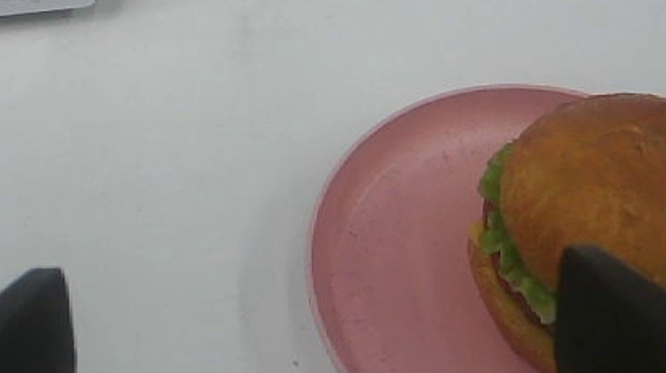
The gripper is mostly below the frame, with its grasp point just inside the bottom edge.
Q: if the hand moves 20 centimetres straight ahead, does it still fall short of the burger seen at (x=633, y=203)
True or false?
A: false
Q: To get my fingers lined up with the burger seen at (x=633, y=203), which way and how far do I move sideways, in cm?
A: Approximately 11 centimetres right.
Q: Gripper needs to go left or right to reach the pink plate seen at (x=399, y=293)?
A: I'd say right.
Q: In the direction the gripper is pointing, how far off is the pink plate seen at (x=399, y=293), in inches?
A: 9 inches forward.
